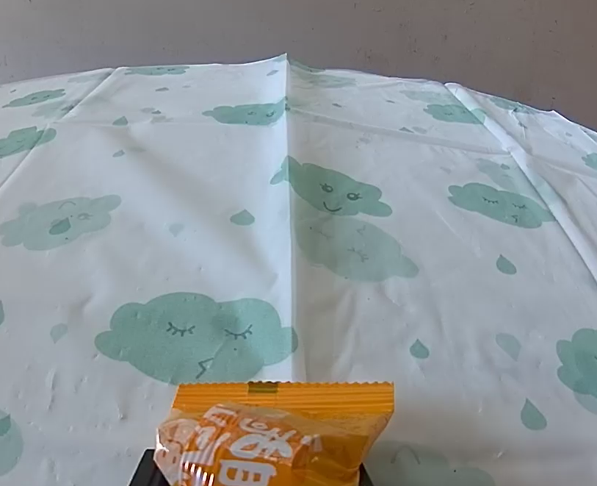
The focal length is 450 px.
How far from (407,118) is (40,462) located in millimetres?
337

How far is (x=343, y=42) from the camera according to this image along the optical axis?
1.012m

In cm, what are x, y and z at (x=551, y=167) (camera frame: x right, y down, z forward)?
(20.3, -7.0, 32.0)

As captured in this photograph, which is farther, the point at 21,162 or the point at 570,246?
the point at 21,162

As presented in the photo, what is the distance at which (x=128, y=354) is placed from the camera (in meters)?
0.147

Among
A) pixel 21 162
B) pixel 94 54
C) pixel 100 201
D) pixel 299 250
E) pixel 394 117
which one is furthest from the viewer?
pixel 94 54

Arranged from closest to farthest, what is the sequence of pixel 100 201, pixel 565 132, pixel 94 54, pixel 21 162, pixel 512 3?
pixel 100 201 → pixel 21 162 → pixel 565 132 → pixel 512 3 → pixel 94 54

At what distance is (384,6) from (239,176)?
919mm

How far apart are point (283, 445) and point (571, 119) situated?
1.322 metres

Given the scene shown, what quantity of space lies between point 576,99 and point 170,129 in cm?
118.4

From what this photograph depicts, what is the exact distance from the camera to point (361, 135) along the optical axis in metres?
0.307

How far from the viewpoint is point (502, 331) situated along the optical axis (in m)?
0.173

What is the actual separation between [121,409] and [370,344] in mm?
90

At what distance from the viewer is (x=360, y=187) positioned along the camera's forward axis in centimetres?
24.9

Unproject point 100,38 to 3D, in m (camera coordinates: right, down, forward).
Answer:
(-0.469, -0.544, 0.986)

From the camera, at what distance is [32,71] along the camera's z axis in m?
1.016

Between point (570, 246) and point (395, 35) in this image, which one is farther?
point (395, 35)

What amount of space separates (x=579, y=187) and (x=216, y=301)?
11.57 inches

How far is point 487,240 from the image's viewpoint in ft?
0.736

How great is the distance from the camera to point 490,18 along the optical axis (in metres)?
0.948

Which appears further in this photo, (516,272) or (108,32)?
(108,32)

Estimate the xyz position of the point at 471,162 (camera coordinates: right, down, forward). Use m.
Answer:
(0.121, -0.061, 0.299)

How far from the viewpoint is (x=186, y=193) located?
0.231 m
